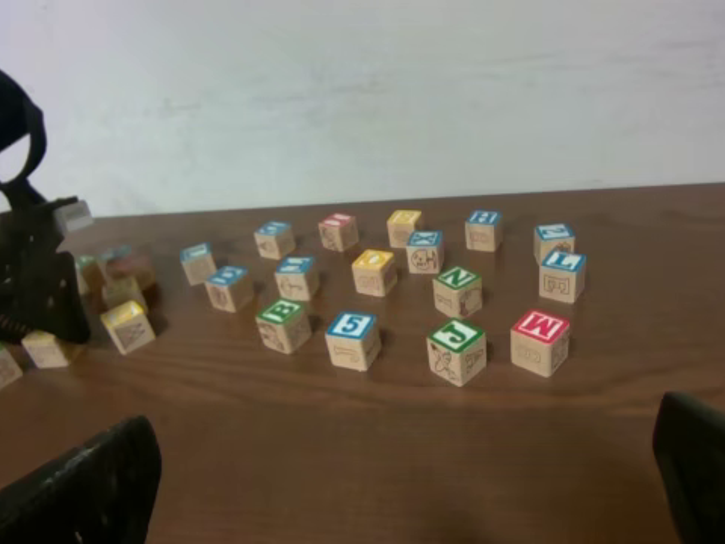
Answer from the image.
Depth to the spot at (x=638, y=67), please. (in cm) Just the number.

49.4

What's the distance to the spot at (x=23, y=114) from the camera position (cm)? Just the number.

37.9

Tell me which of the spot at (x=527, y=241) and the spot at (x=405, y=194) is more distant from the lens.

spot at (x=405, y=194)

between the spot at (x=435, y=257) and the spot at (x=271, y=420) which is further from camera

spot at (x=435, y=257)

Find out if the spot at (x=209, y=336) is farther than 60 centimeters from the camera
Return a boolean.

false

Estimate, in the real 3D scene, the distance from the spot at (x=271, y=420) to the spot at (x=405, y=194). (in cm) Just the number.

37.1

